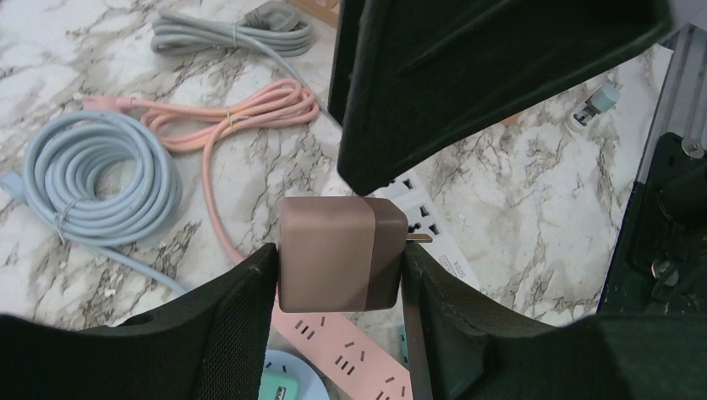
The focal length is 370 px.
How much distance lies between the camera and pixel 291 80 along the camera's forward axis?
1.270 feet

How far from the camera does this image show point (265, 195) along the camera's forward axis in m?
0.359

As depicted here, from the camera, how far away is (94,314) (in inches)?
11.89

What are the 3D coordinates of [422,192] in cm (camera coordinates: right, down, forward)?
(6.6, -0.7, 34.9)

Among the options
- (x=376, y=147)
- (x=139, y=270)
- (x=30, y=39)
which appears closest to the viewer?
(x=376, y=147)

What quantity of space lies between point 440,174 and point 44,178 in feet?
1.176

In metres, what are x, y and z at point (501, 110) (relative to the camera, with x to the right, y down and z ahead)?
(0.037, -0.023, 0.092)

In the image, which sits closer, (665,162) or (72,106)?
(72,106)

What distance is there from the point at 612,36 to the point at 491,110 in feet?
0.093

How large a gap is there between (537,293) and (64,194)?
1.426 feet

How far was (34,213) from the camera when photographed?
12.77 inches

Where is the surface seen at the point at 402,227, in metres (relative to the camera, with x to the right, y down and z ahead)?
(0.017, 0.010, 0.131)

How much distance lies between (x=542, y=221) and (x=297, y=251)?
1.138ft

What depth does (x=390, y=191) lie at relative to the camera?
345mm

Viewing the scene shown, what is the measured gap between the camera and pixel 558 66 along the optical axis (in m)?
0.085

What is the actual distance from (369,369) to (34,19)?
49.4 cm

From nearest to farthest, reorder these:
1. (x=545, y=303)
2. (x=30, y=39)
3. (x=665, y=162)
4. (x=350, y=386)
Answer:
(x=350, y=386)
(x=545, y=303)
(x=30, y=39)
(x=665, y=162)

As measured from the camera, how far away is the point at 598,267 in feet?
1.248

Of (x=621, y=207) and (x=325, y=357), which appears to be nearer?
(x=325, y=357)

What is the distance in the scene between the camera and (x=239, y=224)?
34.5 cm

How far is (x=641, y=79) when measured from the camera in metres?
0.491

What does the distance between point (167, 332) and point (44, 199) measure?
1.067 feet

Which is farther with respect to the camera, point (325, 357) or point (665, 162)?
point (665, 162)
